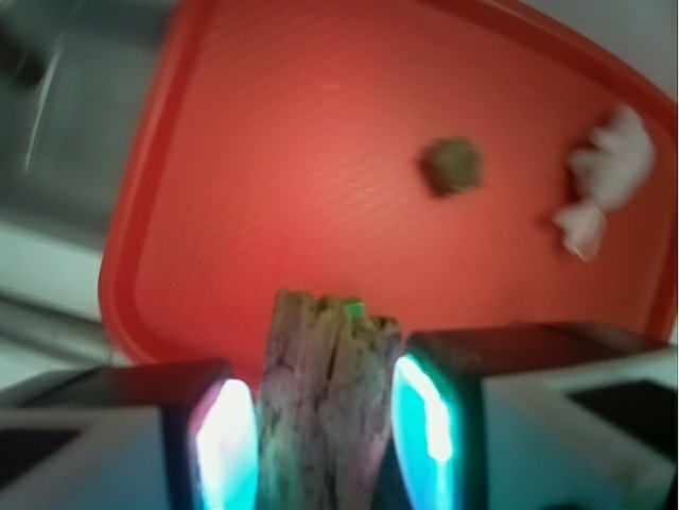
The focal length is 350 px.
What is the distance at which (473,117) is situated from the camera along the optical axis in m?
0.221

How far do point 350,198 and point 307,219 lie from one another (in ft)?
0.100

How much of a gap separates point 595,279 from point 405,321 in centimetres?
14.4

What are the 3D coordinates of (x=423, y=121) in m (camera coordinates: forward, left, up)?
(0.219, -0.064, 0.088)

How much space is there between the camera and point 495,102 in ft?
0.725

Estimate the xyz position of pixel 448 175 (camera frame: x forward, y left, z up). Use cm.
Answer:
(20.3, -7.3, 4.9)

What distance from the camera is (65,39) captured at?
21.1 cm

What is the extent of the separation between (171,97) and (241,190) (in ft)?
0.220

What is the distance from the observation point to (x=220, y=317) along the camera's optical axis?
0.733ft

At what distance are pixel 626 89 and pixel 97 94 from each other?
0.361 m

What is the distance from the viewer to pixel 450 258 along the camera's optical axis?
0.754ft

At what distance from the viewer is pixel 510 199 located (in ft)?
0.750

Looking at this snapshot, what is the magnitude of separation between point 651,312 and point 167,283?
35.5 centimetres

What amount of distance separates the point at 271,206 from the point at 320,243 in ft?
0.127

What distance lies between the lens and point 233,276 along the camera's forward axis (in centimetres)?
22.1

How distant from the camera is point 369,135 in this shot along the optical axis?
0.716ft

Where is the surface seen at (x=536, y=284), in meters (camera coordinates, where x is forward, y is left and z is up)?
(0.236, -0.148, -0.017)

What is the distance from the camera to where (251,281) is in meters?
0.222
